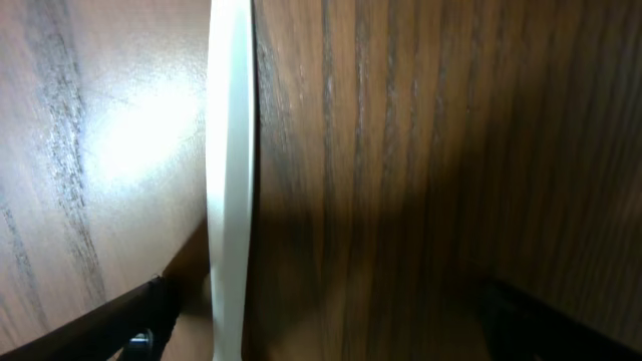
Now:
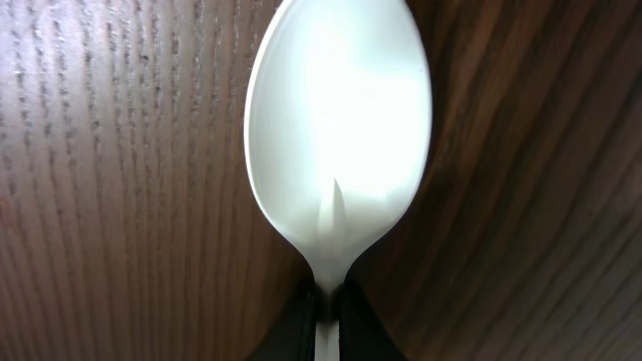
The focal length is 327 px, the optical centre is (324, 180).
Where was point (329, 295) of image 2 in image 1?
moved
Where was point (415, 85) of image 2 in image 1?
out of view
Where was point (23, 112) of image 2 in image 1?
out of view
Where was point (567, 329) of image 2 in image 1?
out of view
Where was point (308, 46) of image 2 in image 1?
out of view
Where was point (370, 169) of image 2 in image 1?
out of view
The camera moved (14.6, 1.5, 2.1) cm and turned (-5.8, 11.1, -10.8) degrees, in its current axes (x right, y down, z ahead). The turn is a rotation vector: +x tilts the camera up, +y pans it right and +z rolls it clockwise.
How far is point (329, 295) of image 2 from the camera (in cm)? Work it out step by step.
Same point in image 1: it moved, so can't triangulate
Estimated depth ~ 9.3 cm
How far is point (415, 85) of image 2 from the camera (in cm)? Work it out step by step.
Same point in image 1: out of view, so can't triangulate
Estimated depth ~ 7.2 cm
